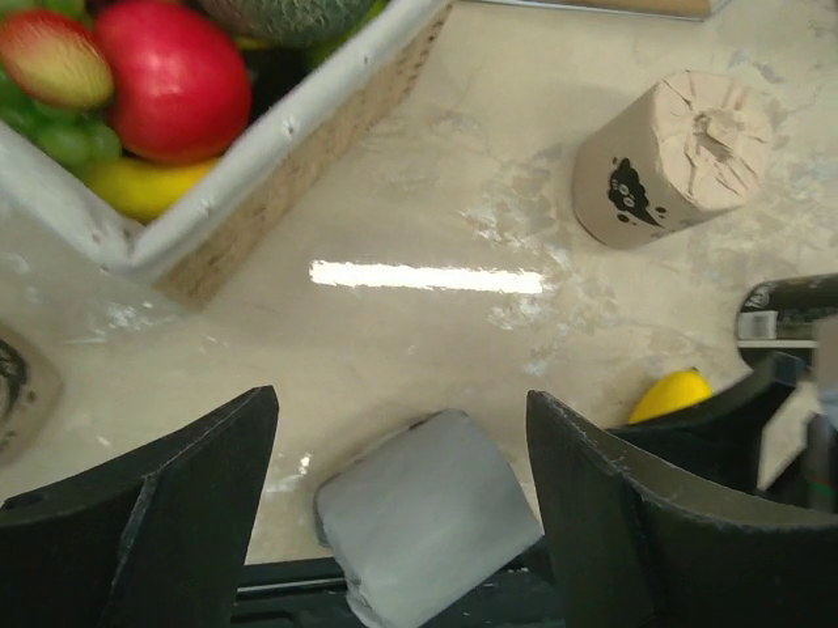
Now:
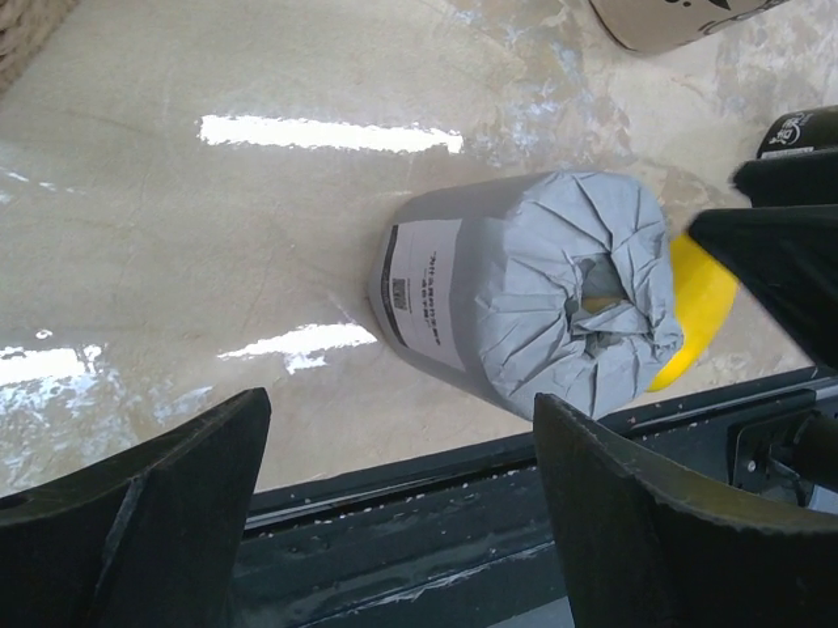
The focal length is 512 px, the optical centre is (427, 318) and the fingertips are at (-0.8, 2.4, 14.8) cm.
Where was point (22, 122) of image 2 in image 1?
[221, 309]
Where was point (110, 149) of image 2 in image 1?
[260, 322]
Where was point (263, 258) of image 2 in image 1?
[343, 389]
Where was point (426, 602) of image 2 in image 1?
out of view
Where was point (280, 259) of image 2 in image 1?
[354, 390]
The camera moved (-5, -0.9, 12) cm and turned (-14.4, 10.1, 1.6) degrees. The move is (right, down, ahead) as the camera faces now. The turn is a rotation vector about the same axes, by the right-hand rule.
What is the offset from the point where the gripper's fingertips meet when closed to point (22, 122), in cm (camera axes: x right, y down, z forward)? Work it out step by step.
In image 1: (221, 309)
Lens distortion: small
With the camera's turn undone = (221, 309) rotated by (14.4, -10.1, -1.6) degrees = (94, 177)
Parallax in x = 94 − 22 = 72 px
Pixels from centre = 94 − 427 = -333 px
Depth = (focal length × move right − pixels from centre × move ahead) / parallax = (512 × (-5) − (-333) × 12) / 72 = (-2560 − (-3996)) / 72 = 1436 / 72 = 19.9 cm
Right of the camera ≈ -15.9 cm
Down from the camera ≈ -7.8 cm
From the fingertips = (right, down, depth) − fingertips = (-15.9, -7.8, 19.9) − (-0.8, 2.4, 14.8) = (-15.1, -10.2, 5.1) cm
Is that point where the fingertips would close? no
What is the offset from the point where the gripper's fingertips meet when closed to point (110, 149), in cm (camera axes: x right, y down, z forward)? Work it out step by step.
In image 1: (260, 322)
Lens distortion: too large to triangulate
Depth ≈ 21.8 cm
Right of the camera ≈ -13.7 cm
Down from the camera ≈ -7.3 cm
From the fingertips = (right, down, depth) − fingertips = (-13.7, -7.3, 21.8) − (-0.8, 2.4, 14.8) = (-12.9, -9.7, 7.0) cm
Is that point where the fingertips would close? no
